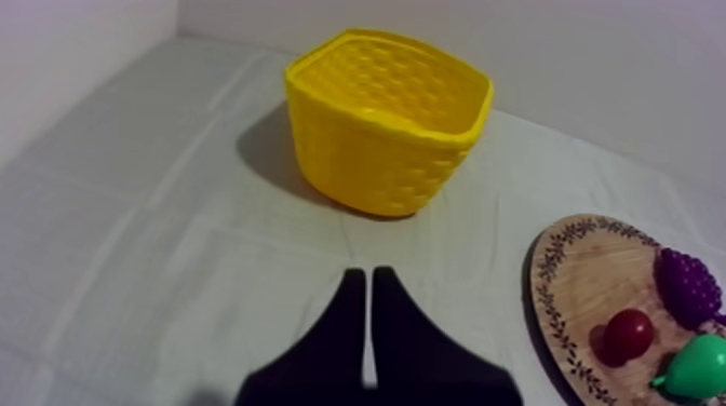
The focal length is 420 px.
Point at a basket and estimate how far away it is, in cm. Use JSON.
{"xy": [378, 141], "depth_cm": 35.5}
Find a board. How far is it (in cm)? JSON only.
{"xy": [585, 282], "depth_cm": 40.7}
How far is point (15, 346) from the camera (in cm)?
23.1
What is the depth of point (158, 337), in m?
0.280
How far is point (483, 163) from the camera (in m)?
0.567
